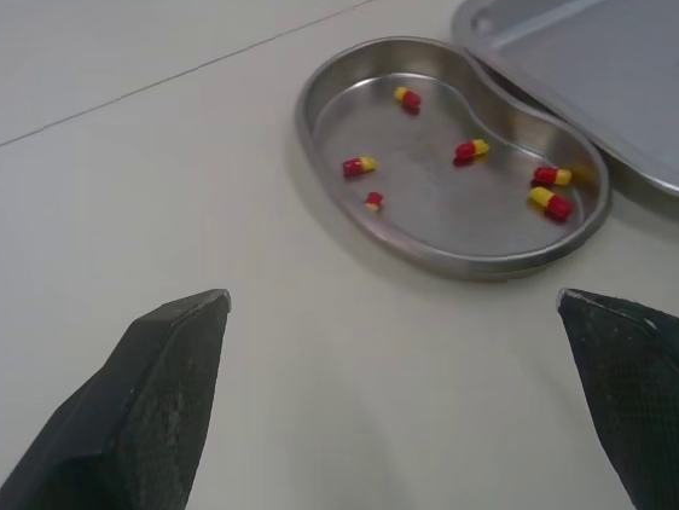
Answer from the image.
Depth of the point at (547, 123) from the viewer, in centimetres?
About 24 cm.
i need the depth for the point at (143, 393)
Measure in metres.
The point at (143, 393) sits about 0.06 m away.
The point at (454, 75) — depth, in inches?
I'd say 11 in.
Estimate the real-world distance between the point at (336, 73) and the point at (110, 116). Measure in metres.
0.15 m
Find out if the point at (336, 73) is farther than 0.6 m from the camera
No.
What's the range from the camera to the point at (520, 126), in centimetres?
Maybe 25 cm.
